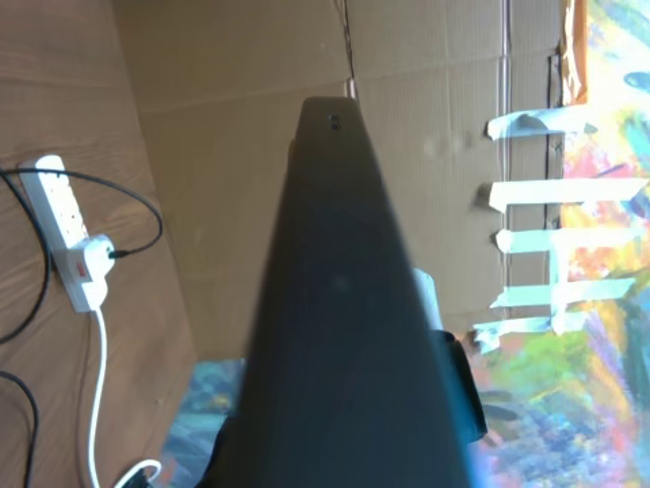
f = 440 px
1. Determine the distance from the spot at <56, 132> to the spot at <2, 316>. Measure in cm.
around 27.3 cm
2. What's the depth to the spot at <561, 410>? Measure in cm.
around 117.1 cm
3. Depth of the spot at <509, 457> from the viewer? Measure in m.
around 1.217 m
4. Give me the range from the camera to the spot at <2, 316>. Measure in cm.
around 43.1 cm
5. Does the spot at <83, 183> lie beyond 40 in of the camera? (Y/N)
N
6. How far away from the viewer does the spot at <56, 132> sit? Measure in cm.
around 57.7 cm
